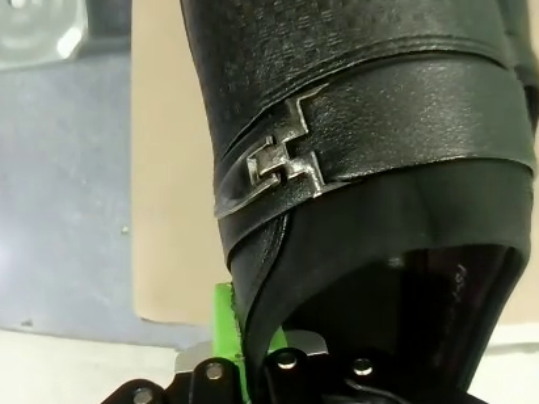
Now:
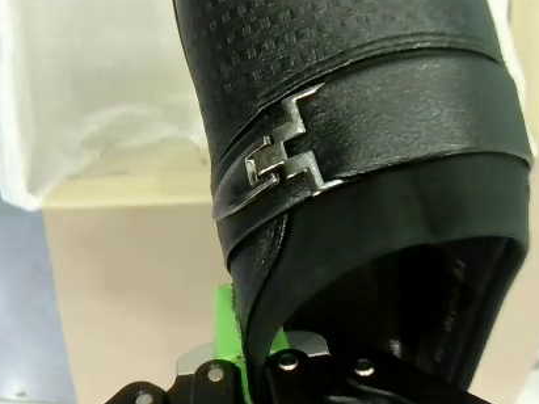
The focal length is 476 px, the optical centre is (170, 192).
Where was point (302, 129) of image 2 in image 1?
moved
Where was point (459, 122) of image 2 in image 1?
moved
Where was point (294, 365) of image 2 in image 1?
on the gripper
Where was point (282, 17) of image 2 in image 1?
moved
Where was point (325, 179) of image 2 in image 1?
moved
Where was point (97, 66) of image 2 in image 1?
out of view
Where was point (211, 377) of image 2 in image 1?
on the gripper
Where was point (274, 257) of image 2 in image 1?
on the gripper
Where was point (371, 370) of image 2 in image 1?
on the gripper
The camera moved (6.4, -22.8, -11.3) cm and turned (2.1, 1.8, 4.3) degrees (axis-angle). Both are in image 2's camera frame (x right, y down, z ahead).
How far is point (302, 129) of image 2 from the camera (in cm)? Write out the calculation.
Match in image 1: it moved, so can't triangulate
Depth ≈ 10.1 cm
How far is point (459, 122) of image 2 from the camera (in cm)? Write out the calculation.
Match in image 1: it moved, so can't triangulate
Depth ≈ 8.6 cm
